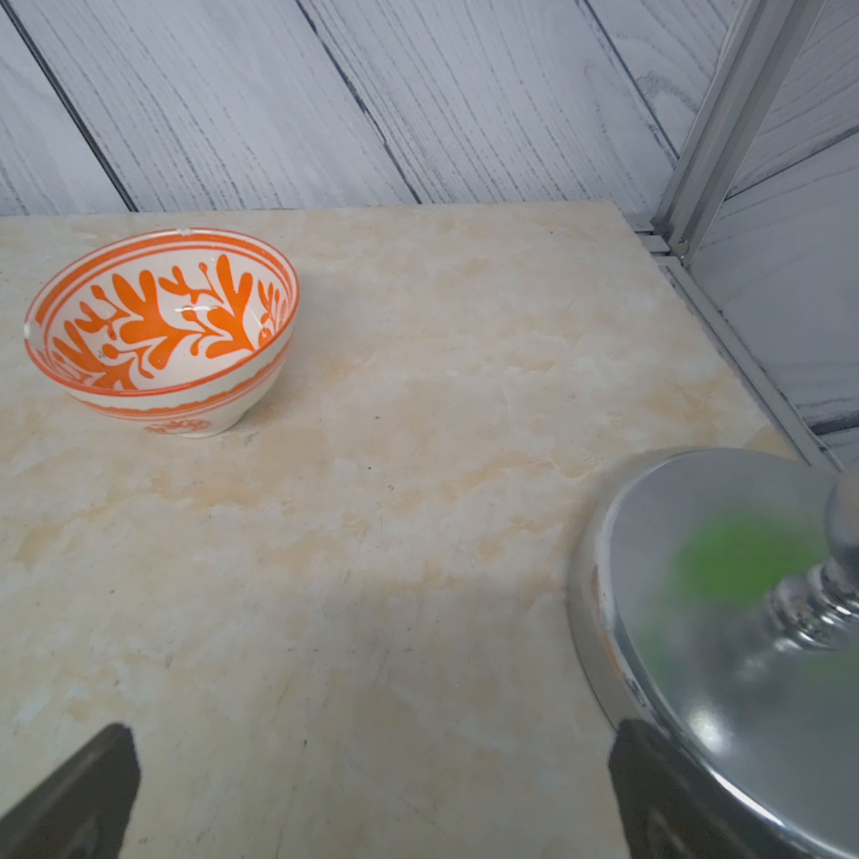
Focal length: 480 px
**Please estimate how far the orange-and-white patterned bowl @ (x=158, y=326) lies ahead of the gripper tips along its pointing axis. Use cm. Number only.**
18.8

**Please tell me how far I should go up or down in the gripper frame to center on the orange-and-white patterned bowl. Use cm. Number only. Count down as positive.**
-2.9

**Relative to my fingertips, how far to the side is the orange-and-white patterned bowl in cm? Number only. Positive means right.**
-11.6

